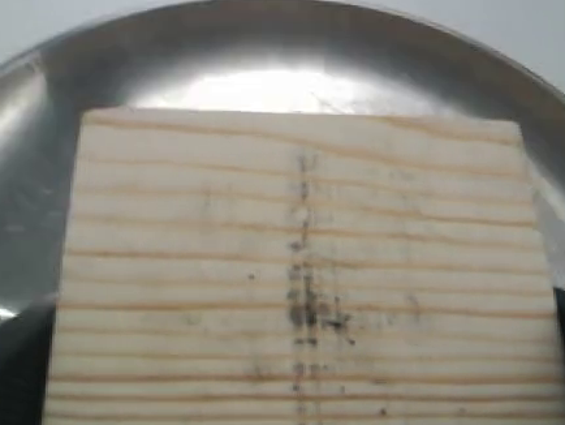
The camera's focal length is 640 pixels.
Input: Looking at this photo, is the plate near [277, 51] or point [158, 382] farther from where the picture was taken? Reply in plain English.
Output: Comparing point [158, 382] and the plate near [277, 51], the more distant object is the plate near [277, 51].
Input: Looking at this photo, is point [428, 90] or point [491, 390] farther from where the picture was taken? Reply in plain English.
Output: Comparing point [491, 390] and point [428, 90], the more distant object is point [428, 90].
Input: Looking at this photo, is point [438, 333] or point [448, 58] farther from where the picture was taken? Reply in plain English.
Output: Comparing point [448, 58] and point [438, 333], the more distant object is point [448, 58].
Input: Camera distance of the wooden cube near [303, 337], in cm? Reply in plain English.
Output: Along the camera's viewing axis, the wooden cube near [303, 337] is 9.3 centimeters out.
Input: Work out how far point [444, 161] is from the camera's viewpoint. Report lengths in cm. Reply in plain English.
Output: As far as I can tell, point [444, 161] is 10.8 centimeters from the camera.
